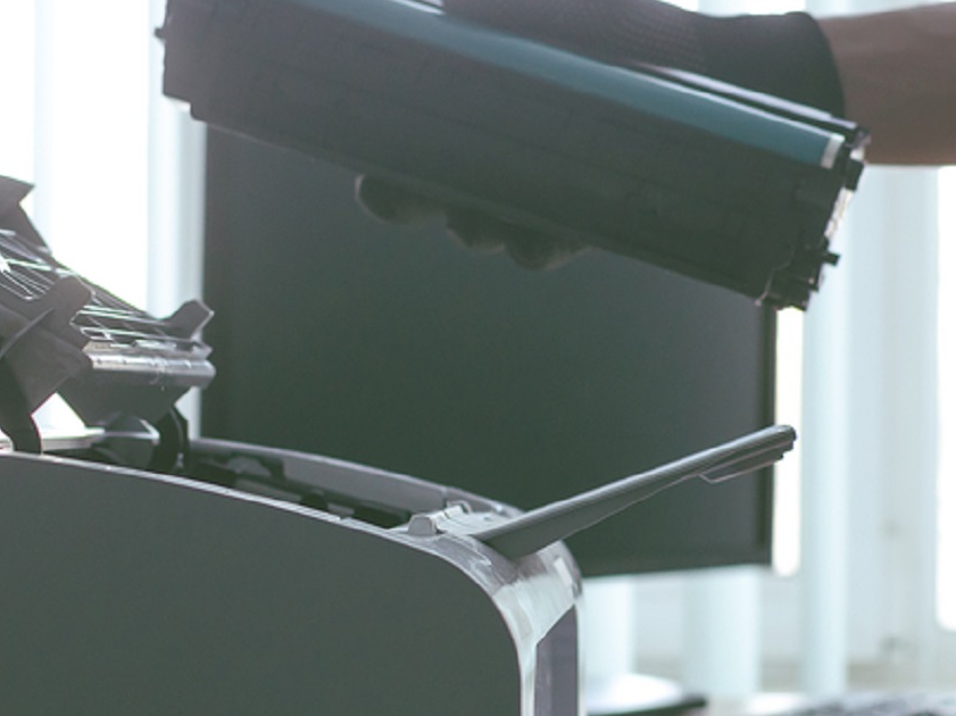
The laser printer at (129, 709) or the toner cartridge: which one is nearer the camera?
the laser printer
